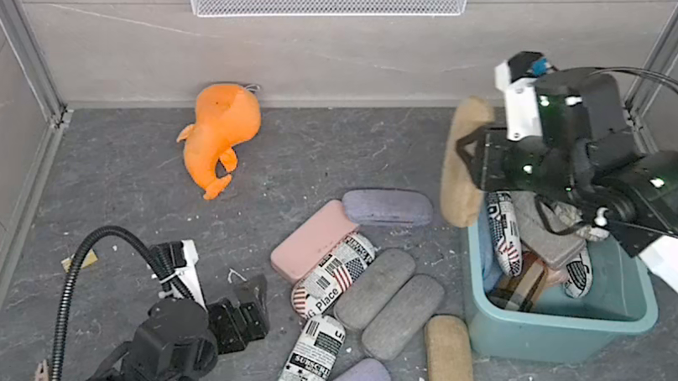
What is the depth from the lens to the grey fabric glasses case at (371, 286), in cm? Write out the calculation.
Actual span ≈ 15.9 cm
Edges: (335, 318), (407, 253)
Span in pixels = √((407 − 335)² + (318 − 253)²) = 97 px
Focal length ≈ 610 px
Distance = focal length × actual span ÷ span in pixels = 610 × 15.9 ÷ 97 = 100.0 cm
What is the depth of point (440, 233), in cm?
105.0
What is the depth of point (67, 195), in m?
1.095
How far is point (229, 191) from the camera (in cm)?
108.9
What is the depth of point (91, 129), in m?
1.196
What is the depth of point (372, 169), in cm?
113.5
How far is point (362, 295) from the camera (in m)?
0.929
